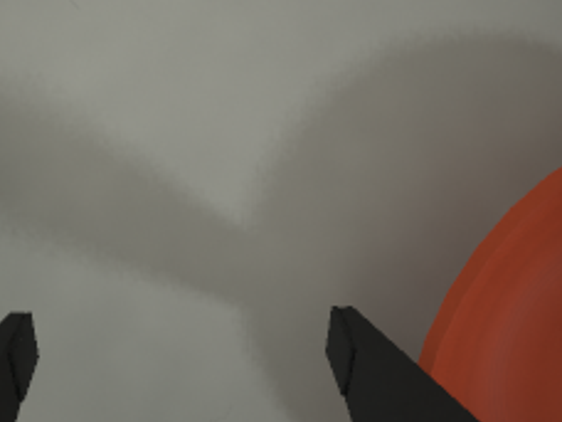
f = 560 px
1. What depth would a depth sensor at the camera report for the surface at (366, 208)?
4.8 inches
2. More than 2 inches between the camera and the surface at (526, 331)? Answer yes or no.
yes
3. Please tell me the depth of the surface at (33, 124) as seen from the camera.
5.2 inches
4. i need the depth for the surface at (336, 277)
4.9 inches
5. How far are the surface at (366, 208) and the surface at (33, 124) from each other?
3.3 inches
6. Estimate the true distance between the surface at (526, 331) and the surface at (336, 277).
1.8 inches
